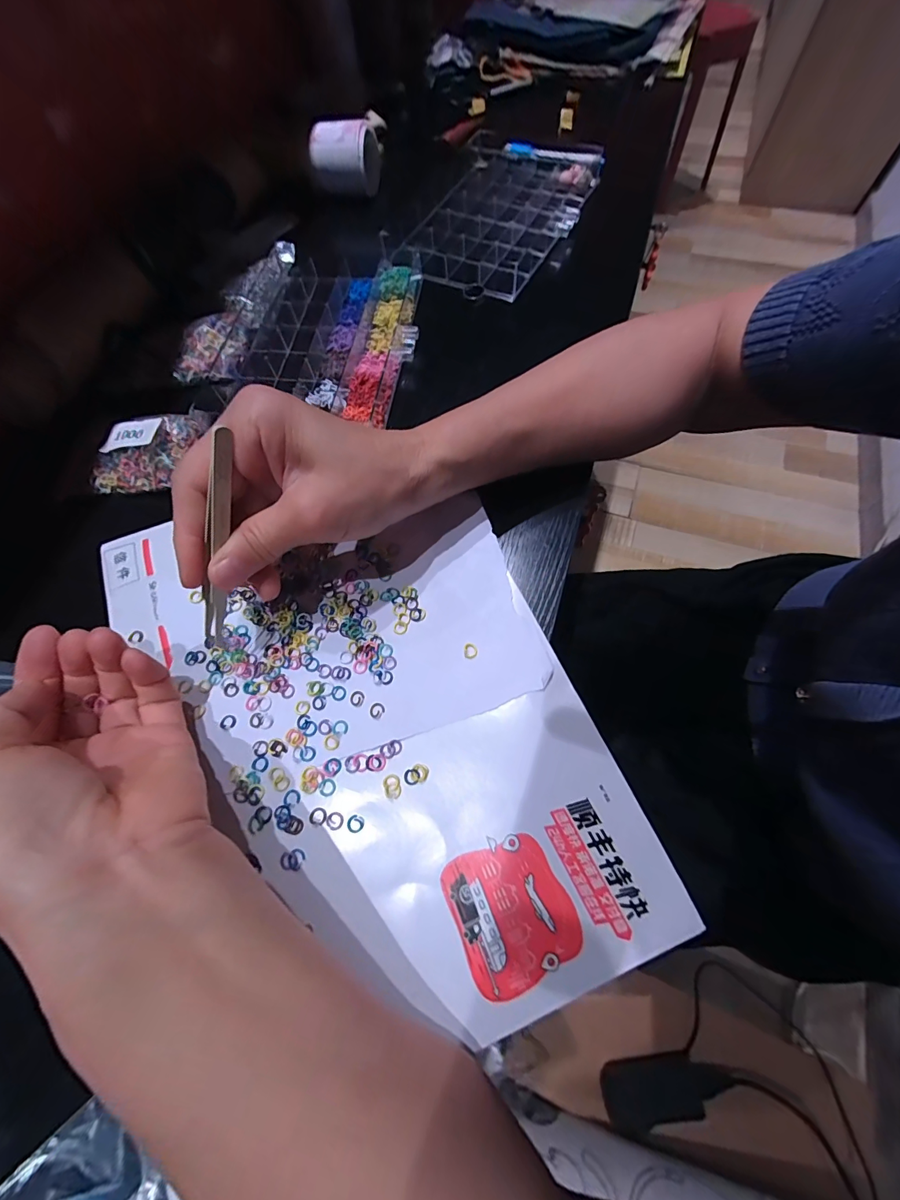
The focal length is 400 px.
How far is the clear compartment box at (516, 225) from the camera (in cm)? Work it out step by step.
Edge pixels: (586, 153), (466, 298)
Actual size: about 18.6 cm
Apparent size = sqrt((586 - 466)^2 + (298 - 153)^2) = 188 px
Distance from the camera = focal length * actual size / apparent size = 400 * 18.6 / 188 = 39.6 cm
